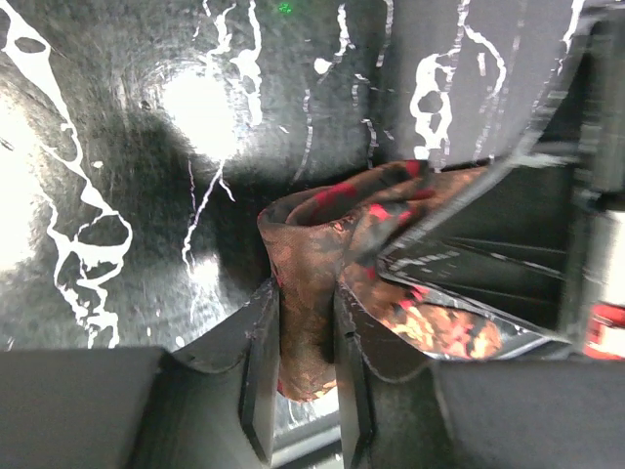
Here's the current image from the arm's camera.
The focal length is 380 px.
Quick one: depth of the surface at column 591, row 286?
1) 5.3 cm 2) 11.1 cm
2
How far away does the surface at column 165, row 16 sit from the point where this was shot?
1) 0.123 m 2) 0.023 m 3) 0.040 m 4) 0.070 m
1
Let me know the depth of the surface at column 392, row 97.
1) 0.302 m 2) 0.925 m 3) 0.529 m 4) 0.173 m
4
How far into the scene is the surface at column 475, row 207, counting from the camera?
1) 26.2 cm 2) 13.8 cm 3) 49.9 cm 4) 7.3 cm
2
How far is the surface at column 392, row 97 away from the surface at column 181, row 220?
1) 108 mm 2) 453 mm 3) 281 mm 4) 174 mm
1
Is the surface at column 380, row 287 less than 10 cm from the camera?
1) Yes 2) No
2
